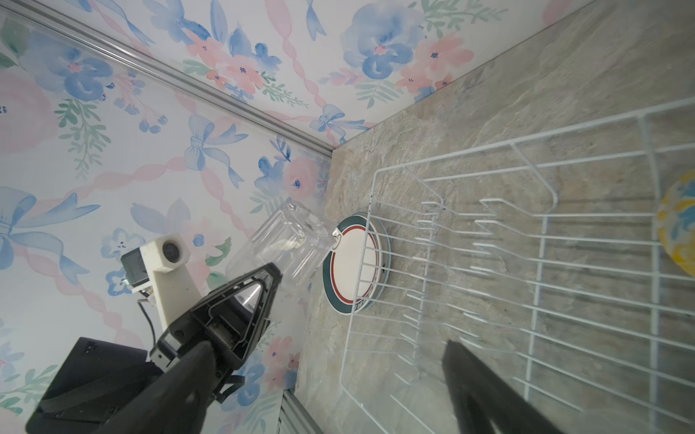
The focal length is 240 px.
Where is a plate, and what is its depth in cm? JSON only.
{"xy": [341, 263], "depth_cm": 58.1}
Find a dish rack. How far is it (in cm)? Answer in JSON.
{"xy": [532, 270], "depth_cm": 30.0}
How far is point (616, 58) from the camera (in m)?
0.281
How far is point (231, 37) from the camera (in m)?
0.500
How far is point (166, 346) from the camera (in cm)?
19.6
